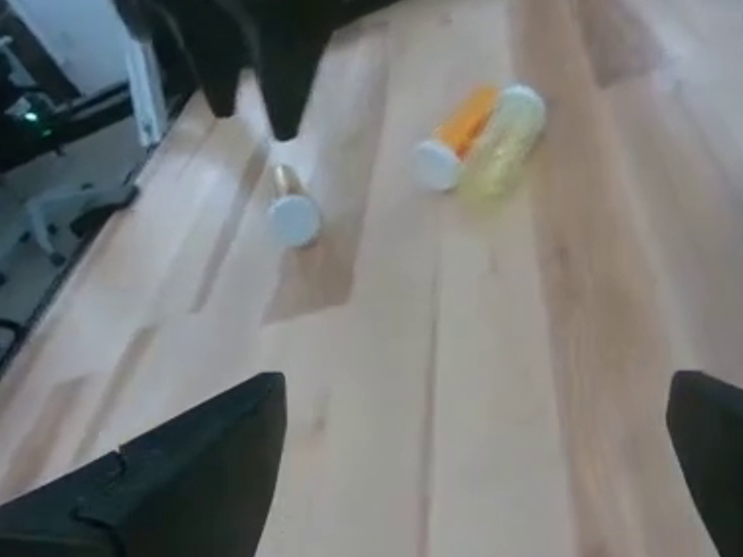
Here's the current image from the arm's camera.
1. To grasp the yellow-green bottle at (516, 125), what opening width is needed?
It measures about 25 millimeters.
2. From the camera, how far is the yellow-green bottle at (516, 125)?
314 millimeters, roughly.
